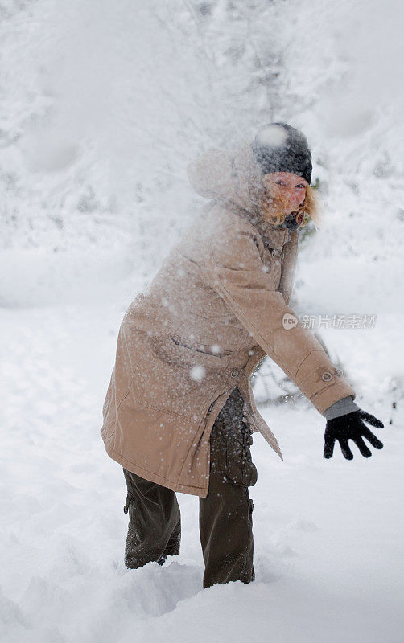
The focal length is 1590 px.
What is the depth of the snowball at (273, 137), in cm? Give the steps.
Edges: (256, 136), (287, 136)
Real size ≈ 9.3 cm
Apparent size = 287 - 256 = 31 px
Distance from the camera = focal length × real size / apparent size = 1590 × 9.3 / 31 = 477.0 cm
